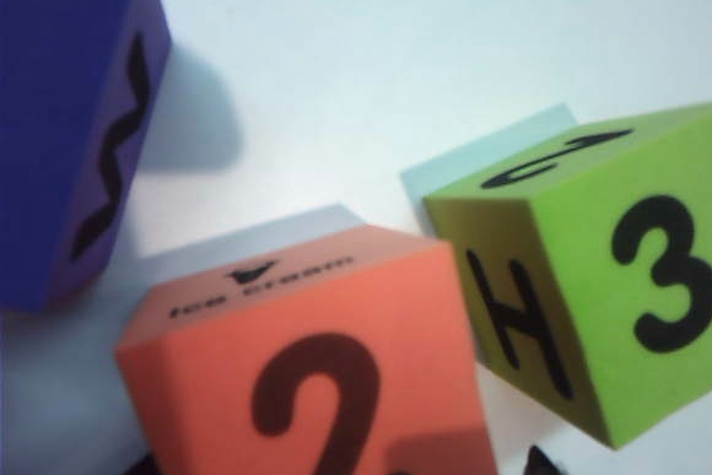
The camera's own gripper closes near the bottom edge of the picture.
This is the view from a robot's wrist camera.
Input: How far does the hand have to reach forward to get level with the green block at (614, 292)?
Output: About 1.6 centimeters, forward only.
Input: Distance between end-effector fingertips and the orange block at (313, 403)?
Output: The fingertips are 2.1 centimeters from the orange block at (313, 403).
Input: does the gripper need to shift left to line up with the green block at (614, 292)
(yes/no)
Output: No.
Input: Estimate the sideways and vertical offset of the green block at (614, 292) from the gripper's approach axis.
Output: The in-plane displacement from the gripper axis to the green block at (614, 292) amounts to 4.6 centimeters right and 2.5 centimeters up.
